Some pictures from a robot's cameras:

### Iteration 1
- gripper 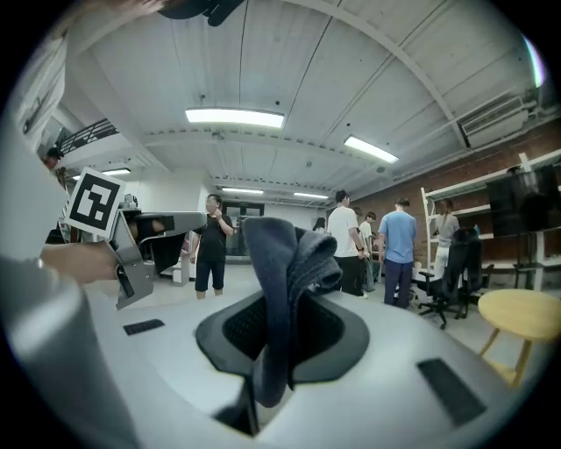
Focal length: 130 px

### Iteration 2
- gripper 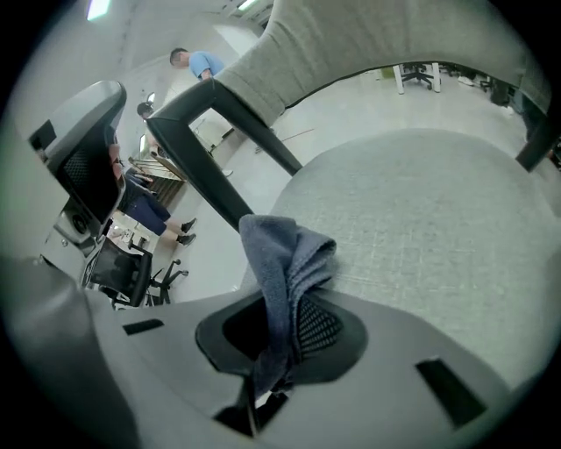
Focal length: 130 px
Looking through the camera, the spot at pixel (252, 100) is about 0.15 m away.
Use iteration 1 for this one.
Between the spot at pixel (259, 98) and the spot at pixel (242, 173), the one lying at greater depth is the spot at pixel (242, 173).
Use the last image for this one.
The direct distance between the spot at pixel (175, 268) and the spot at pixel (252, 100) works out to 2.03 m.
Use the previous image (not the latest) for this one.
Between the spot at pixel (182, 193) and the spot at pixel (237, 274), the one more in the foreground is the spot at pixel (182, 193).
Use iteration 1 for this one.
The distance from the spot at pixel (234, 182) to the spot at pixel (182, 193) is 1.64 m.
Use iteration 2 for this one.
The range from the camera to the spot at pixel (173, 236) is 1.41 m.
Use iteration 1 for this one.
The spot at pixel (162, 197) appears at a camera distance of 2.72 m.
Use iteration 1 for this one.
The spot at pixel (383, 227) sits 1.56 m from the camera.
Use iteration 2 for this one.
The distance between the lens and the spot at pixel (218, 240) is 1.17 m.
